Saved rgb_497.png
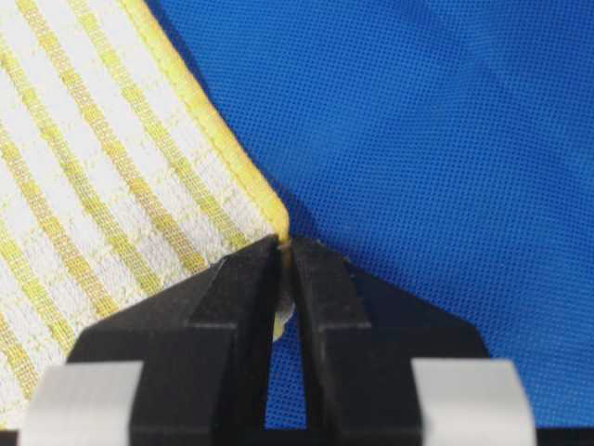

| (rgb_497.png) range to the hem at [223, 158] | 0.174 metres |
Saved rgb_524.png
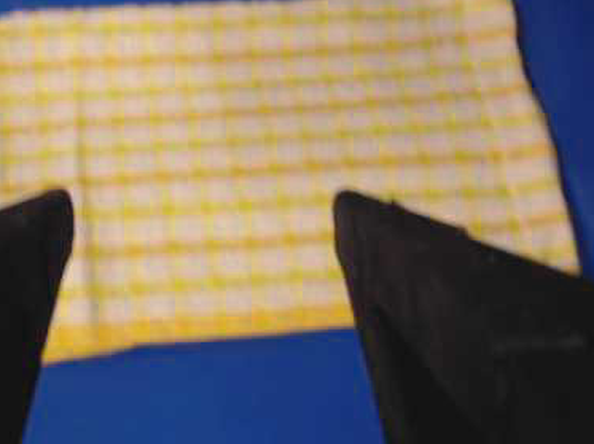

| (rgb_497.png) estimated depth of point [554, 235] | 0.164 metres |
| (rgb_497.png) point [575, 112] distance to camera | 0.170 metres |
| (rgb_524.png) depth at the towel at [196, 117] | 0.384 metres |
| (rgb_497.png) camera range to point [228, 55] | 0.177 metres |
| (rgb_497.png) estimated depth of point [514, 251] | 0.163 metres |
